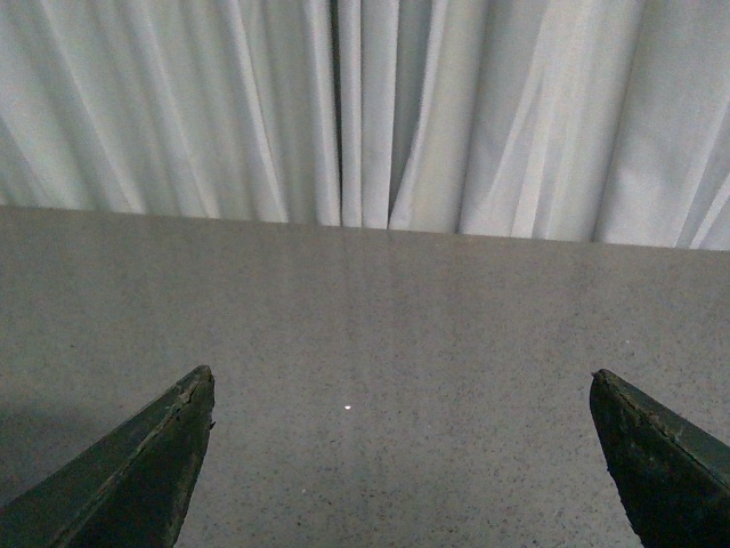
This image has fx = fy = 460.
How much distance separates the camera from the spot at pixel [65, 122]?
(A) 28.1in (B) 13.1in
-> (A) 28.1in
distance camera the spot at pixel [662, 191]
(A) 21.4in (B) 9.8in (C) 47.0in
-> (A) 21.4in
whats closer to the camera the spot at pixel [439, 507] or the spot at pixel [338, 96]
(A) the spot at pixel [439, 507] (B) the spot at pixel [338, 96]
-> (A) the spot at pixel [439, 507]
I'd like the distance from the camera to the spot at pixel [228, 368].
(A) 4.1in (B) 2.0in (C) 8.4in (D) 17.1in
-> (D) 17.1in
